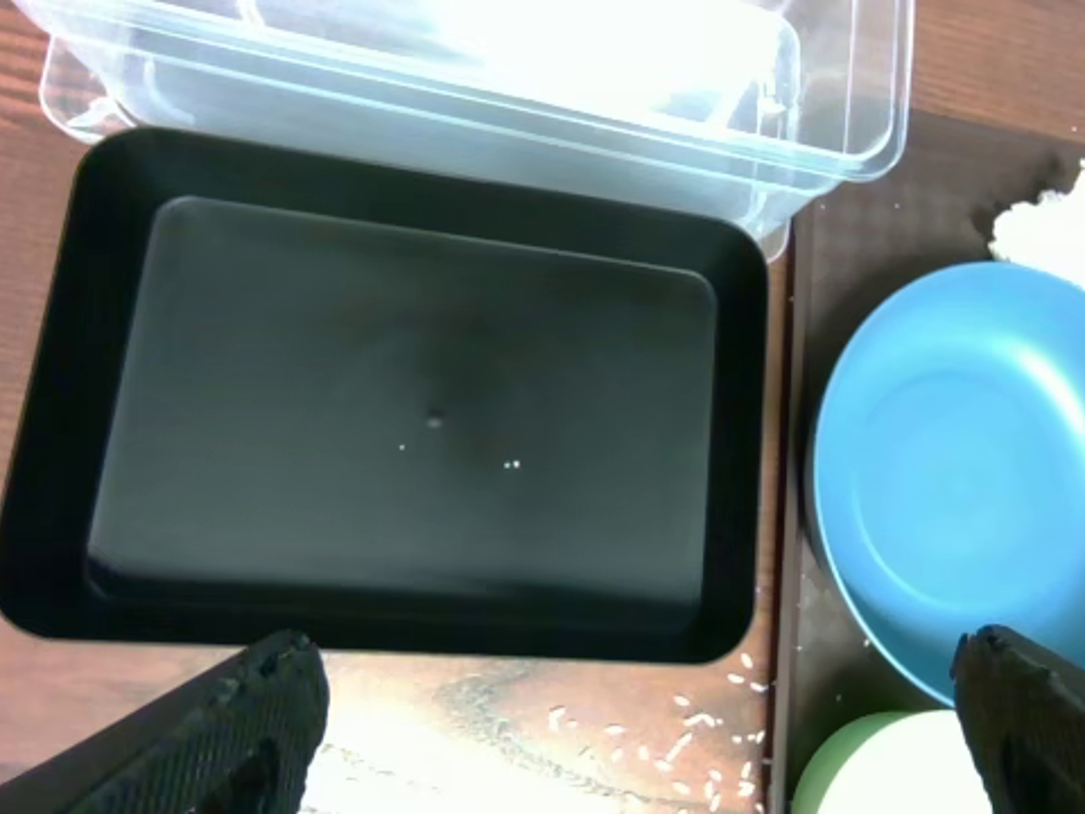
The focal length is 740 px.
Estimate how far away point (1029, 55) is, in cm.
42.4
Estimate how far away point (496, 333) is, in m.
0.326
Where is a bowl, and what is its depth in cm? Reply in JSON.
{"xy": [1009, 475], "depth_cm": 36.9}
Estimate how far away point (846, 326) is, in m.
0.365
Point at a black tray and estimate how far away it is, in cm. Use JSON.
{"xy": [392, 430], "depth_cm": 31.0}
